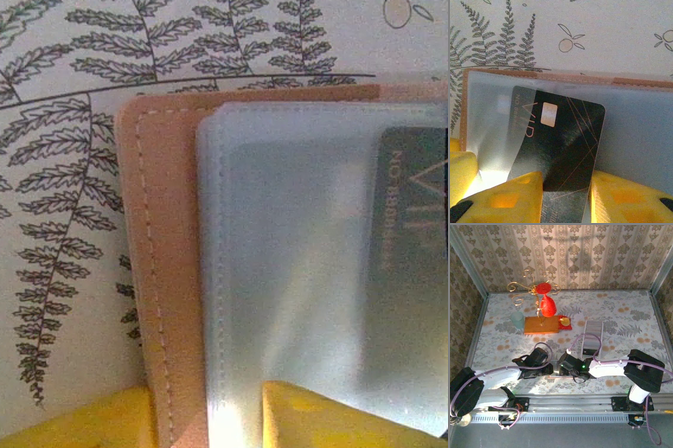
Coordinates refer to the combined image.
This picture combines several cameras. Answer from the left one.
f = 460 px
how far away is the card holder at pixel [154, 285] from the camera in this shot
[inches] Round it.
3

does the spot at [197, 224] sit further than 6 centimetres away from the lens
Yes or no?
Yes

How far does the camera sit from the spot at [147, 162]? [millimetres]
81

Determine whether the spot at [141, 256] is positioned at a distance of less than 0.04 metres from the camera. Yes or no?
No

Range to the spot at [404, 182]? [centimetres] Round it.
10

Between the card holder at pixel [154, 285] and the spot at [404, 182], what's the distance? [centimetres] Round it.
6

